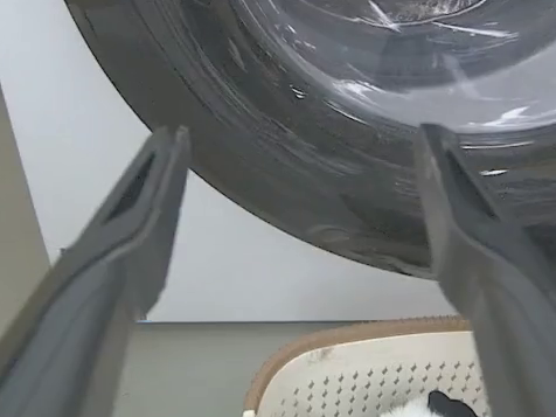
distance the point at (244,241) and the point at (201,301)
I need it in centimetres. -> 10.3 cm
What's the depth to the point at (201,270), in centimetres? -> 58.2 cm
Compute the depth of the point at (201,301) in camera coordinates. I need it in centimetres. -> 61.8 cm
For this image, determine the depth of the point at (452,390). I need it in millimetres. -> 537 mm
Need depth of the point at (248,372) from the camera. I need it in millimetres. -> 632 mm
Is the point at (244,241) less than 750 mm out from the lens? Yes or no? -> Yes
